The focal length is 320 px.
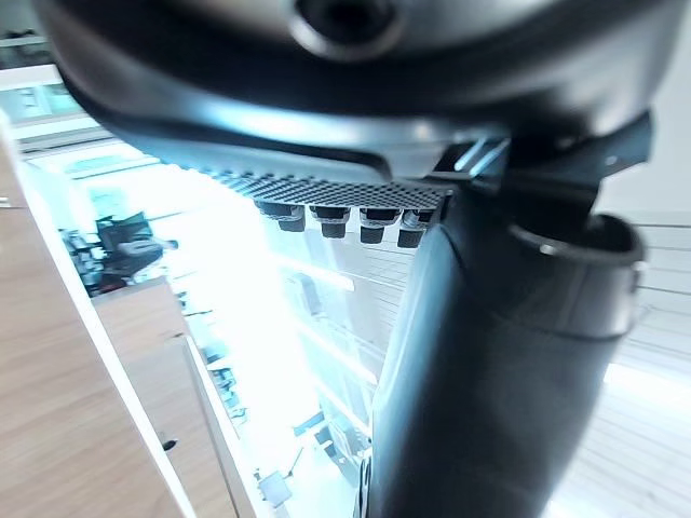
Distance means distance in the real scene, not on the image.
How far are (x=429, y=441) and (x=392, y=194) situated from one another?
1.95 inches

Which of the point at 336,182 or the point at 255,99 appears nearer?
the point at 255,99

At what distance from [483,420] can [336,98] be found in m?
0.050

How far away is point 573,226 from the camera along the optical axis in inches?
1.78

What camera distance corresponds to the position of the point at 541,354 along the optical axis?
0.044m

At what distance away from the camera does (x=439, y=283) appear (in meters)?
0.049

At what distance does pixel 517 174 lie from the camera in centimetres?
4.6

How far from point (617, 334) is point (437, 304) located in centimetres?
2.4

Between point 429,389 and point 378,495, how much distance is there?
0.096 feet

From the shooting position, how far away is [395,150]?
0.170 ft

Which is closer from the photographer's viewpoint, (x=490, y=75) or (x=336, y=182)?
(x=490, y=75)

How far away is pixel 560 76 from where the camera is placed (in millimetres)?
40

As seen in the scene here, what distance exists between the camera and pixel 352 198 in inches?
3.04

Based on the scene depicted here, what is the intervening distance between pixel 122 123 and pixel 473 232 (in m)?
0.055

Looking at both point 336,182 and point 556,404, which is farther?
point 336,182

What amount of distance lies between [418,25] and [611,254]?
38 mm

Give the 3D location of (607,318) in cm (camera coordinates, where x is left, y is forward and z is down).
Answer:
(-3.3, 4.2, 0.6)

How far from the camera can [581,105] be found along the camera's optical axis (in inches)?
1.70

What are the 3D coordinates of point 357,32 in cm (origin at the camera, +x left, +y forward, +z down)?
(0.0, 4.0, -3.0)

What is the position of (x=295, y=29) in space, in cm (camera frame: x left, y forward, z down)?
(0.8, 4.0, -3.0)

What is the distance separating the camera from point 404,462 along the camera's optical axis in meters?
0.054
